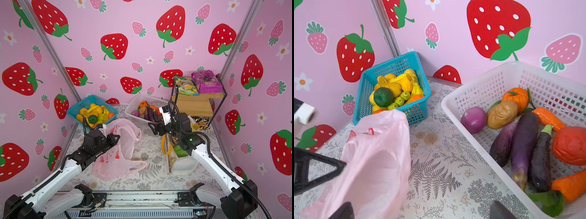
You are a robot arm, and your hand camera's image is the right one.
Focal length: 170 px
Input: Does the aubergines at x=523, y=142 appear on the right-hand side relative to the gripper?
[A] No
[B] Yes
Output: B
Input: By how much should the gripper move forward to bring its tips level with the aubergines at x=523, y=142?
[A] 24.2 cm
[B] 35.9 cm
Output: A
